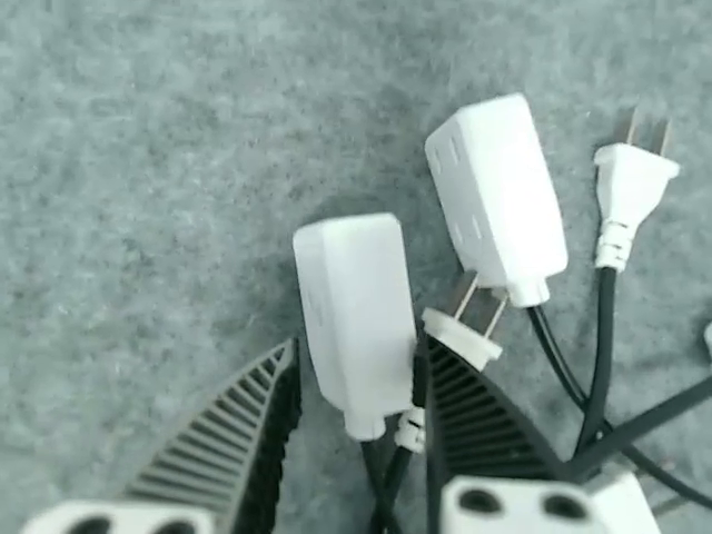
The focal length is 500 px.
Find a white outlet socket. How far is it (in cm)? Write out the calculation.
Position in the image: (350, 312)
Edges: (344, 217), (377, 439)
Span in pixels = sqrt((377 - 344)**2 + (439 - 217)**2) = 224 px
Actual span ~ 5.6 cm
Depth = focal length * actual span / span in pixels = 500 * 5.6 / 224 = 12.5 cm
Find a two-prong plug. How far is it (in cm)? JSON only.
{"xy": [461, 330], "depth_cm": 14.2}
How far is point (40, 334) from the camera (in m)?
0.135
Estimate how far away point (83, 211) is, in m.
0.141
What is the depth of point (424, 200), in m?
0.161
